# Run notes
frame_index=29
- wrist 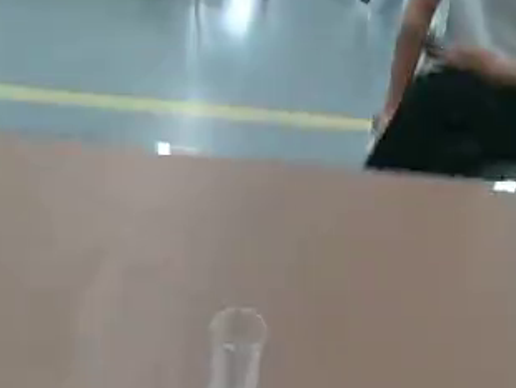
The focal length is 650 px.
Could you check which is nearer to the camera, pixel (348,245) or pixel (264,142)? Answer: Pixel (348,245).
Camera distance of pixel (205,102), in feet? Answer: Approx. 9.4 ft.
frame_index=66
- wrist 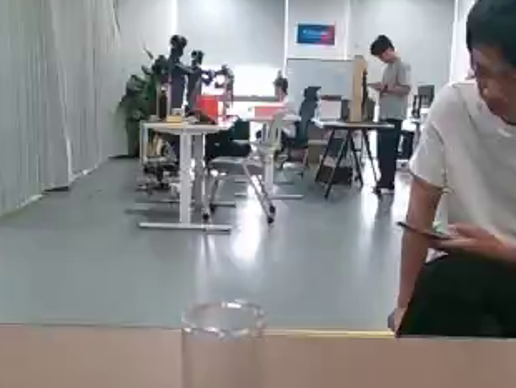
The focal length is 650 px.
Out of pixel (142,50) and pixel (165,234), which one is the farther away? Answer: Pixel (142,50).
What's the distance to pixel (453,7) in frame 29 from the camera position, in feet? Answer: Approx. 4.8 ft.
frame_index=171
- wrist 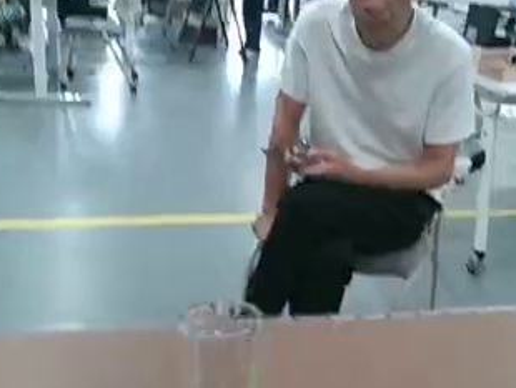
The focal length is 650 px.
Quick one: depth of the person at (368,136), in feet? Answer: Approx. 5.0 ft.
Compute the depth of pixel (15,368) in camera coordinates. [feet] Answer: Approx. 2.0 ft.
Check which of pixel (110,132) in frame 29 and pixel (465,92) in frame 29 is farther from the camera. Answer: Pixel (110,132) in frame 29.
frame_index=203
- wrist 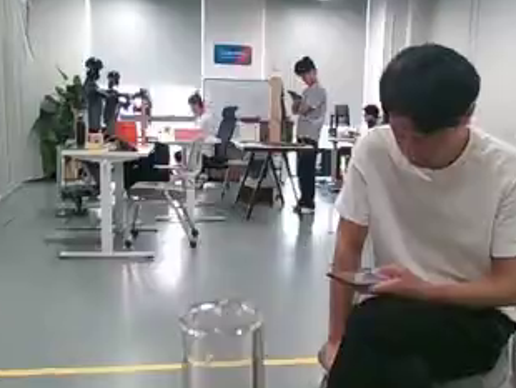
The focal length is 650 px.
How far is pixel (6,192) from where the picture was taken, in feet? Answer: Approx. 21.5 ft.
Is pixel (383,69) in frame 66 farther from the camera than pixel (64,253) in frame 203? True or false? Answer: True.
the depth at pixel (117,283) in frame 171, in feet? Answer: Approx. 7.5 ft.
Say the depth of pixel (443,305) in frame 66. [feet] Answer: Approx. 4.3 ft.
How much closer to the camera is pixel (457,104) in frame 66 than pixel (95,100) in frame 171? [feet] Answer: 10.0 ft.
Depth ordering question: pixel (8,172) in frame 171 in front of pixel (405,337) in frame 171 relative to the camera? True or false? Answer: False.
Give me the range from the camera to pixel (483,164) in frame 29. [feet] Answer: Approx. 4.7 ft.
